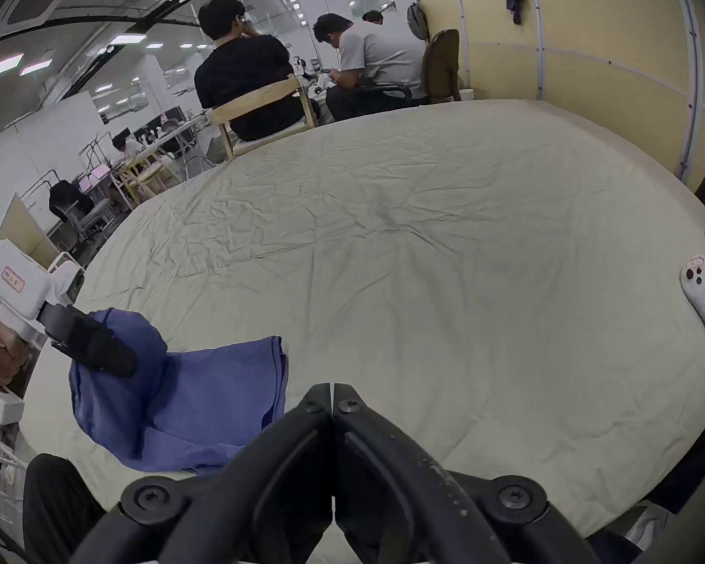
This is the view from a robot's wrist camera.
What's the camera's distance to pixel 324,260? Roughly 366 millimetres from the viewpoint.
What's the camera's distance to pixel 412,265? Roughly 321 millimetres from the viewpoint.
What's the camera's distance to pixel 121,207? Roughly 2947 millimetres from the viewpoint.
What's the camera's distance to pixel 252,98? Roughly 975 millimetres from the viewpoint.
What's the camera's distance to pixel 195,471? Roughly 191 millimetres from the viewpoint.
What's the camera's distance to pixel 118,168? Roughly 2305 millimetres from the viewpoint.
